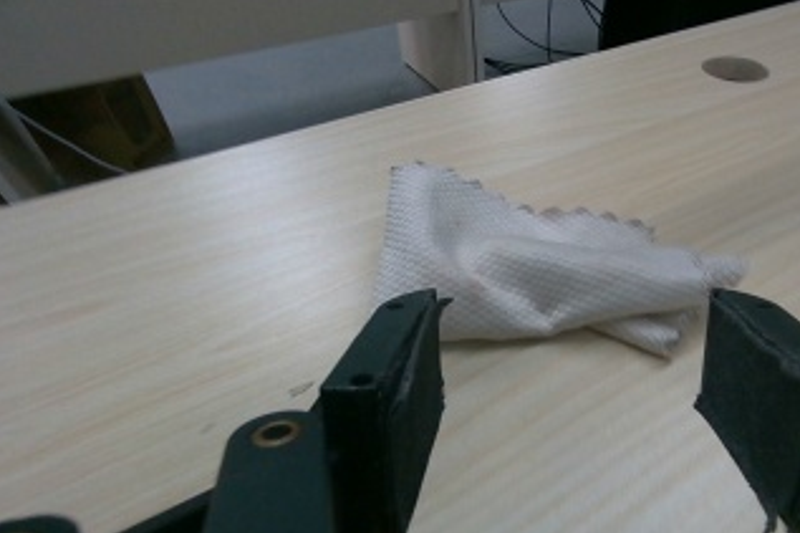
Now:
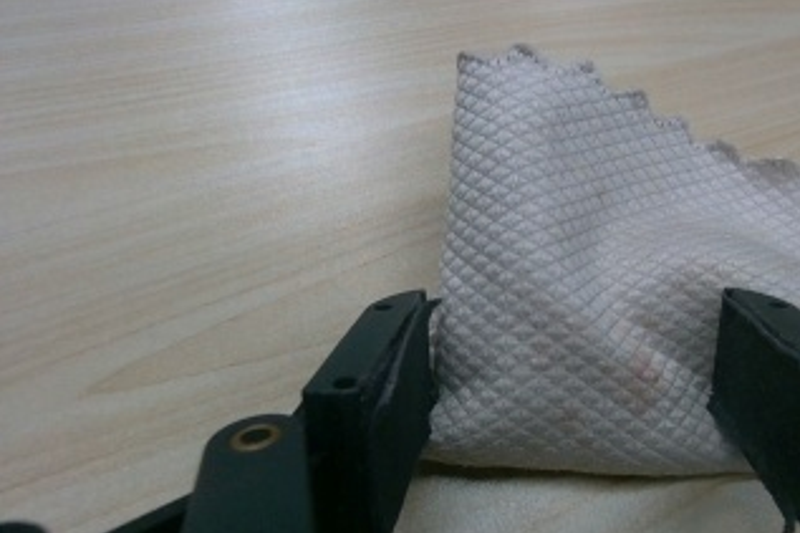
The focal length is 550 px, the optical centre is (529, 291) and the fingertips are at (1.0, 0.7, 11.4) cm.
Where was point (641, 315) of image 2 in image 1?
[478, 269]
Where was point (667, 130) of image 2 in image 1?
[493, 199]
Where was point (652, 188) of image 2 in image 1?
[486, 224]
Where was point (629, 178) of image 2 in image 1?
[473, 219]
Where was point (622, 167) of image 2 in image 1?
[469, 214]
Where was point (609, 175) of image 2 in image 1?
[462, 217]
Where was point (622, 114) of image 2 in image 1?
[468, 191]
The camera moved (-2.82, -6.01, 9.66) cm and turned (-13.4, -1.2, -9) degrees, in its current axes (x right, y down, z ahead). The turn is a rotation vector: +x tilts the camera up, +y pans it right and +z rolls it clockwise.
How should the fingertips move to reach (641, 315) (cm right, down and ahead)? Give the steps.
Match in image 1: (478, 269)
Lens distortion: small
With the camera's turn undone = (478, 269) rotated by (13.4, 1.2, 9) degrees = (502, 130)
Shift in y = 130 - 315 = -185 px
Pixels from centre = 130 - 291 = -161 px
Depth = (focal length × move down - pixels from centre × move ahead) / shift = (550 × (-6.01) - (-161) × 9.66) / (-185) = (-3305.5 - (-1555.26)) / (-185) = -1750.24 / (-185) = 9.5 cm
Right of the camera = (x - centre x) × depth / focal length = (641 - 529) × 9.5 / 550 = 1.9 cm
Down from the camera = (y - centre y) × depth / focal length = (315 - 291) × 9.5 / 550 = 0.4 cm
Offset = (right, down, depth) - fingertips = (1.9, 0.4, 9.5) - (1.0, 0.7, 11.4) = (0.9, -0.3, -1.9) cm
Between the fingers? yes
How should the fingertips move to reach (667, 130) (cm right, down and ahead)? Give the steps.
Match in image 1: (493, 199)
Lens distortion: small
With the camera's turn undone = (493, 199) rotated by (13.4, 1.2, 9) degrees = (529, 55)
Shift in x = 529 - 667 = -138 px
Pixels from centre = 529 - 529 = 0 px
Depth = (focal length × move right - pixels from centre × move ahead) / shift = (550 × (-2.82) - 0 × 9.66) / (-138) = (-1551 - 0) / (-138) = -1551 / (-138) = 11.2 cm
Right of the camera = (x - centre x) × depth / focal length = (667 - 529) × 11.2 / 550 = 2.8 cm
Down from the camera = (y - centre y) × depth / focal length = (130 - 291) × 11.2 / 550 = -3.3 cm
Offset = (right, down, depth) - fingertips = (2.8, -3.3, 11.2) - (1.0, 0.7, 11.4) = (1.8, -4.0, -0.2) cm
Between the fingers? no
